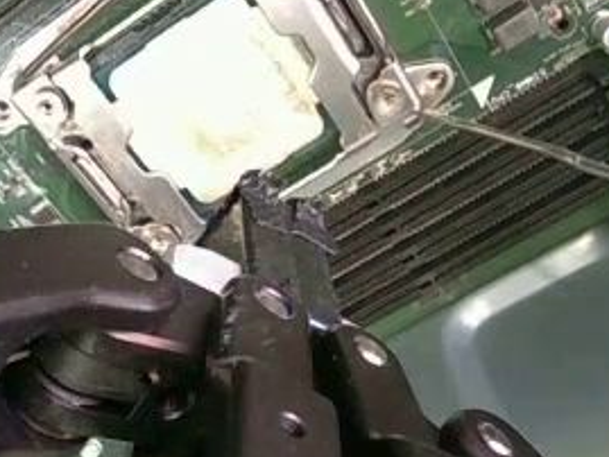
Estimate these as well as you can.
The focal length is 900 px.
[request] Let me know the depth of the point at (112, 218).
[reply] about 234 millimeters
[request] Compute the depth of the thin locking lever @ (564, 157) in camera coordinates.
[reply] about 243 millimeters
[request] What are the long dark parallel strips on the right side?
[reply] Memory slots.
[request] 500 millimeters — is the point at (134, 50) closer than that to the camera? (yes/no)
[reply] yes
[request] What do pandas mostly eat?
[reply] Giant pandas mostly eat bamboo.
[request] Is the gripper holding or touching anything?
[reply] The gripper's tips are at the lower edge of the processor socket, but it doesn't appear to be holding anything.
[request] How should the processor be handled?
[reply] Hold it gently by its edges and avoid touching the contacts underneath.
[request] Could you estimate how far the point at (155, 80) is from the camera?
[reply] about 215 millimeters
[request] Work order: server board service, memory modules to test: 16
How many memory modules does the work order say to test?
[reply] The work order says to test 16 memory modules.
